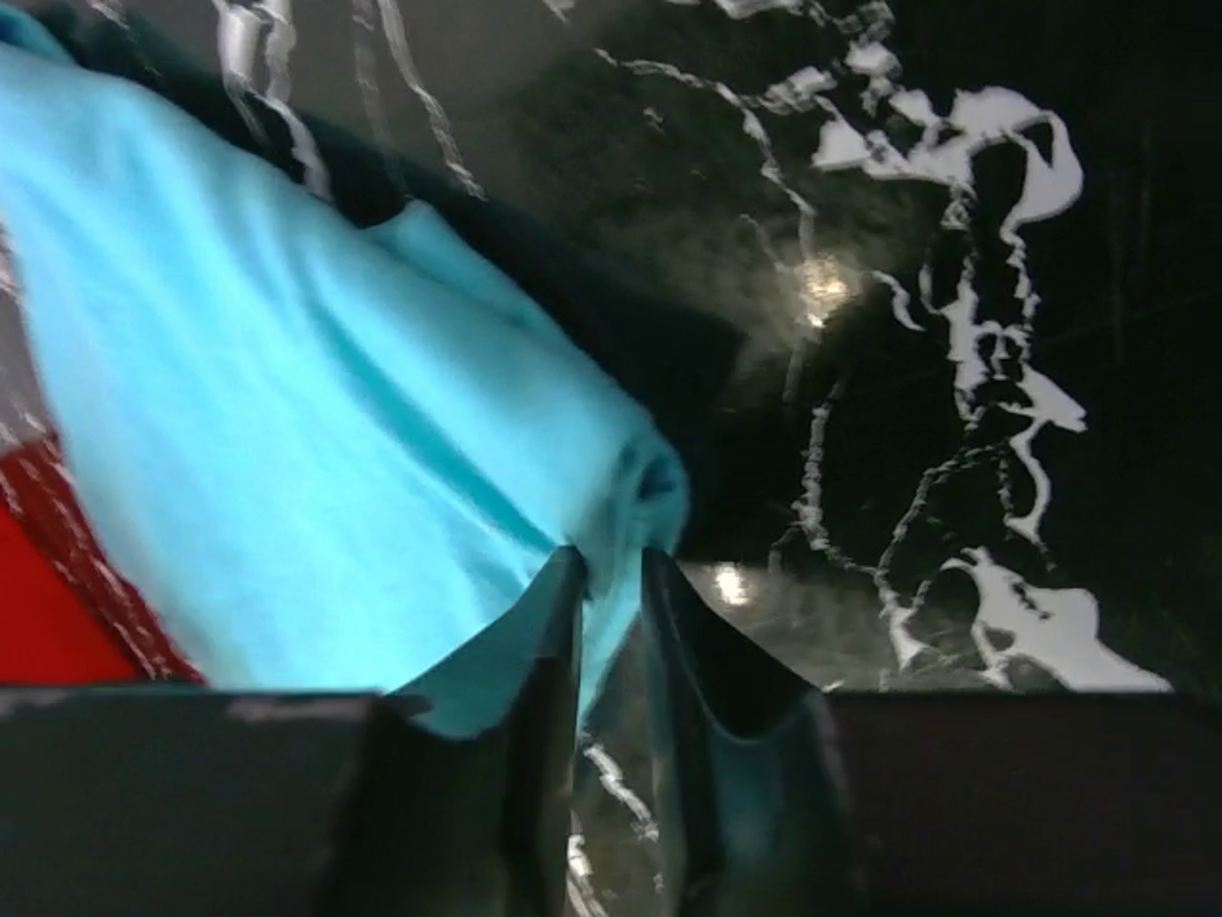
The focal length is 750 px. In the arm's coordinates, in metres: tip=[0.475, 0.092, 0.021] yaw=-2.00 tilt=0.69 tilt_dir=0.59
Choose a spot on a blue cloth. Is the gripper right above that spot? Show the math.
Blue cloth: pixel (337, 440)
Going straight down, the gripper lands at: (609, 564)
Error right in the image ≈ -0.068 m
Error up in the image ≈ 0.013 m
Image right, in the arm's axes = (cos(yaw), sin(yaw)) = (cos(-2.00), sin(-2.00)) = (-0.416, -0.909)
Image up, in the arm's axes = (-sin(yaw), cos(yaw)) = (0.909, -0.416)
Move = error right × image right + error up × image up = -0.068 × (-0.416, -0.909) + 0.013 × (0.909, -0.416) = (0.040, 0.056) m
New position = tip + move = (0.475, 0.092) + (0.040, 0.056) = (0.515, 0.148) m
Length of the move = √(0.040² + 0.056²) = 0.069 m
Lined up (within 0.02 m)? 0.069 ≥ 0.02, so no
